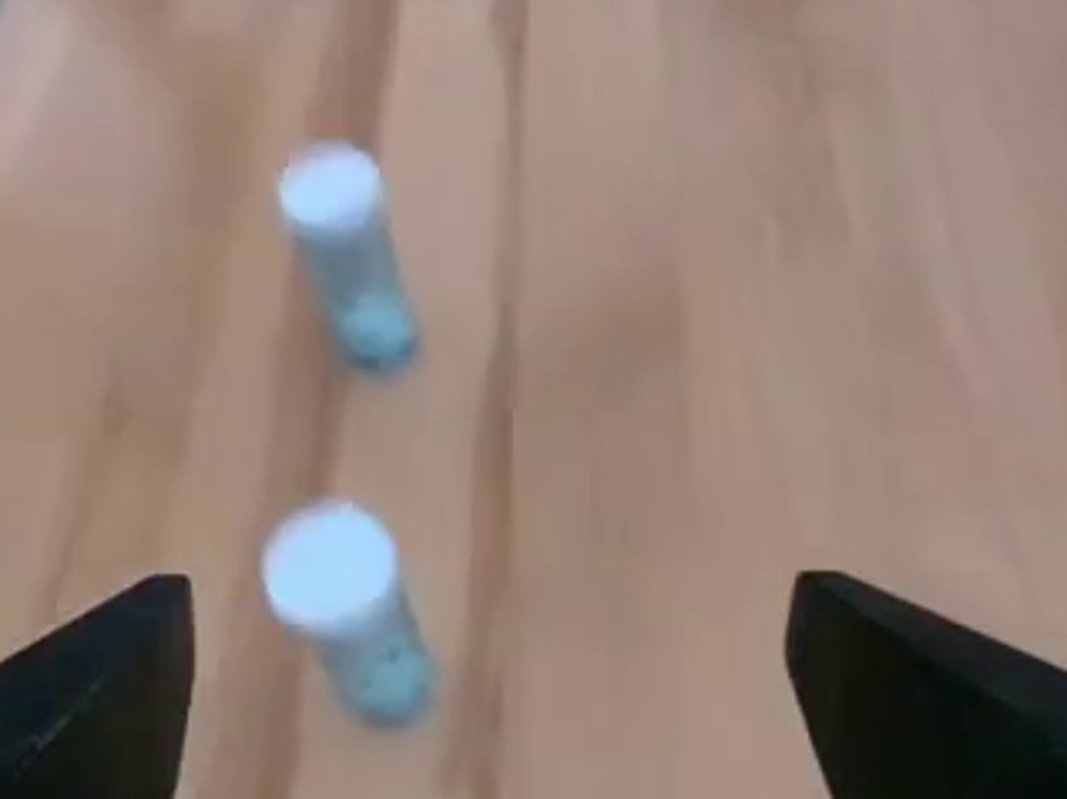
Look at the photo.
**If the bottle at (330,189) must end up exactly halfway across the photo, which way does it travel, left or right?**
right

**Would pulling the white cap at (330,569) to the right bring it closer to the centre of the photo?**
yes

